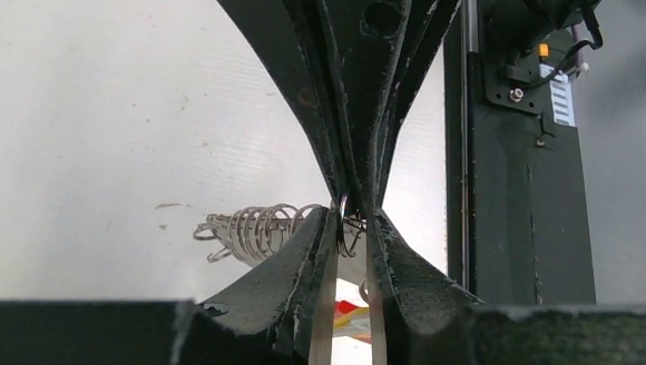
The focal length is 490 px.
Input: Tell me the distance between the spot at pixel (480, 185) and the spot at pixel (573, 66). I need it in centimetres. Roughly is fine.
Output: 21cm
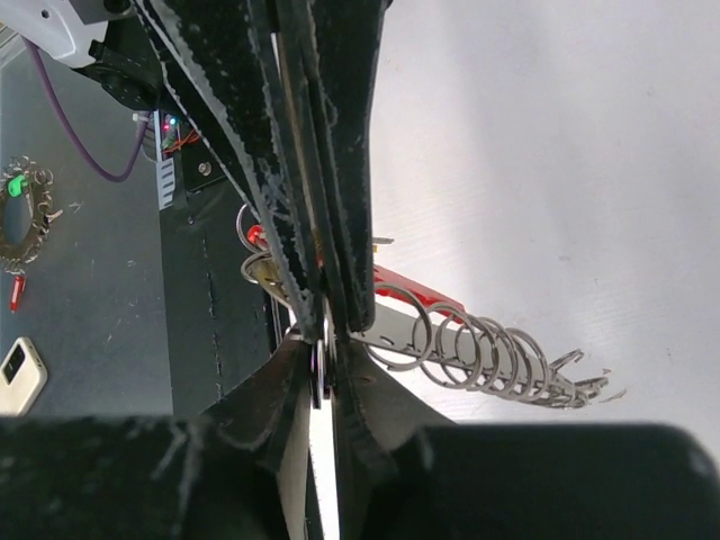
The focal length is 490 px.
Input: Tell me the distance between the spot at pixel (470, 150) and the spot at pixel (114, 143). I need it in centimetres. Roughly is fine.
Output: 45cm
